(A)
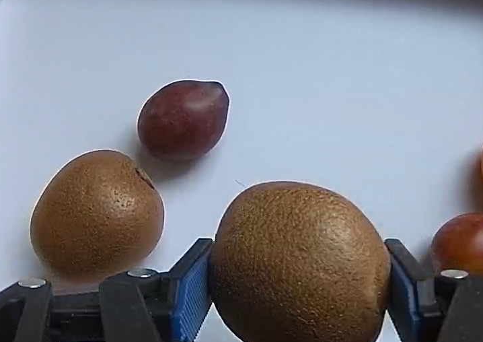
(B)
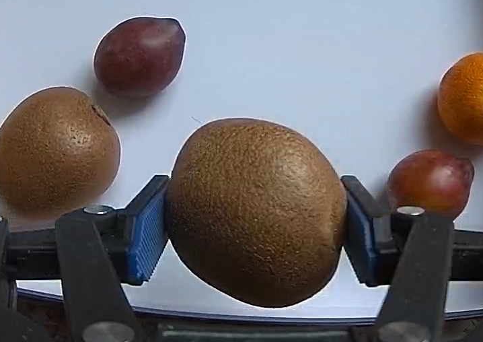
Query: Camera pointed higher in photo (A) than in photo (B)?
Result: yes
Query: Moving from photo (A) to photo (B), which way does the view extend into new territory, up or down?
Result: down
